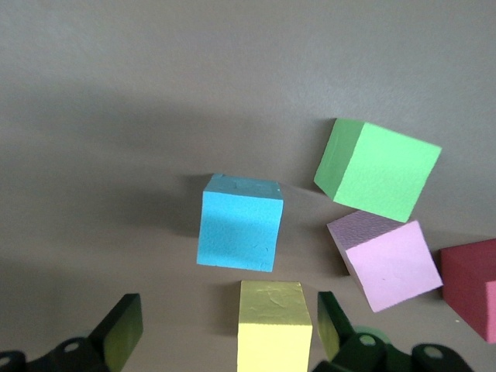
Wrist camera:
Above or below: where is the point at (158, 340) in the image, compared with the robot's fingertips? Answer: The point at (158, 340) appears below the robot's fingertips in the image.
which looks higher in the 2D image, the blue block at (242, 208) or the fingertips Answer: In the 2D image, the blue block at (242, 208) appears higher than the fingertips.
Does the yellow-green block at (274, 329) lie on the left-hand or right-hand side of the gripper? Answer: Looks like right.
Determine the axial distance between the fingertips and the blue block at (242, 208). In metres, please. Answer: About 0.052 m along the axis.
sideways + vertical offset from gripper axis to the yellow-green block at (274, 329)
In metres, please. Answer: It's 0.032 m to the right and 0.065 m down in the gripper's frame.
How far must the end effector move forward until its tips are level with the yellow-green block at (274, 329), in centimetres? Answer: Around 7.1 cm to go.
